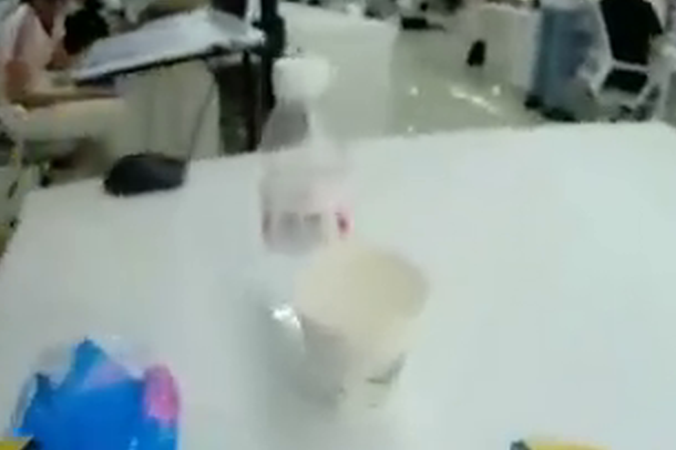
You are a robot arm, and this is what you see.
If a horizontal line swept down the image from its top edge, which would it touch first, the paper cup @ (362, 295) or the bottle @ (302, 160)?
The bottle

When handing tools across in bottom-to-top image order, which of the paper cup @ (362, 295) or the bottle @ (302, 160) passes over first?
The paper cup

